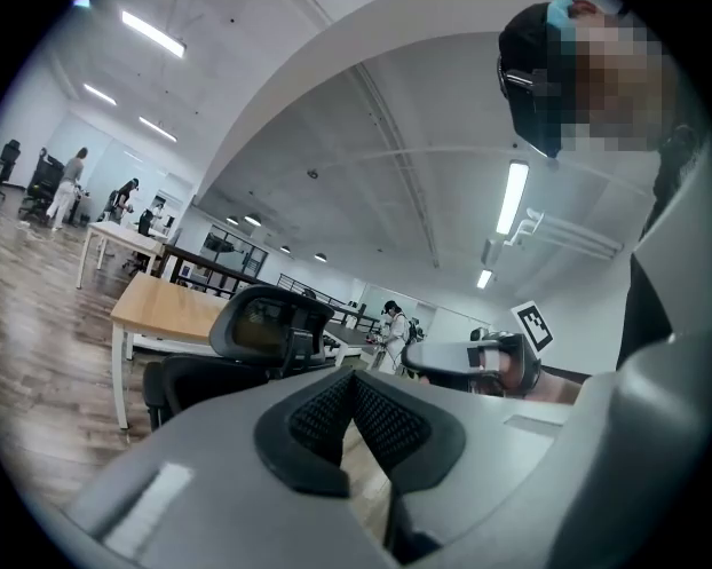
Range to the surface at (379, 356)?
approximately 3.096 m

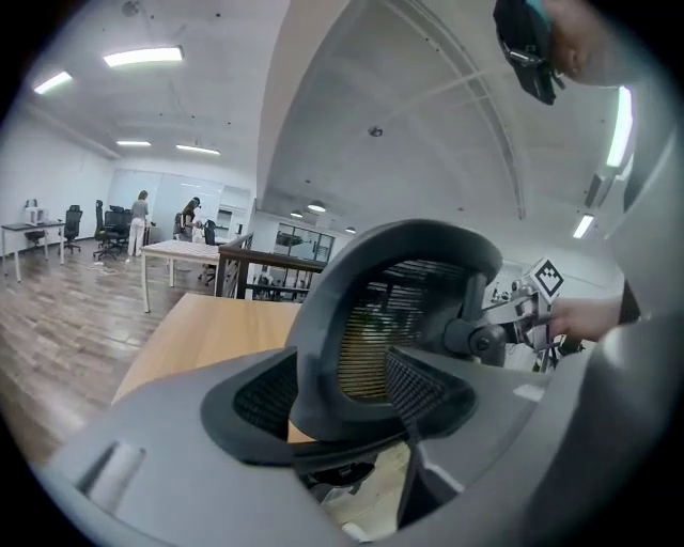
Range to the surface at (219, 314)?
approximately 0.651 m

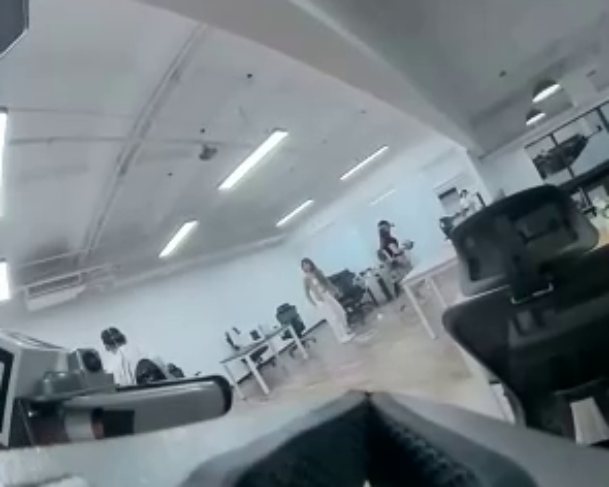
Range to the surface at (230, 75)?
approximately 3.305 m

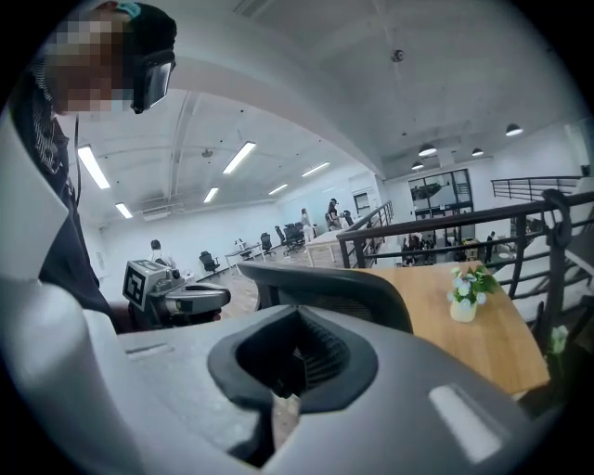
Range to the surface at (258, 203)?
approximately 6.667 m

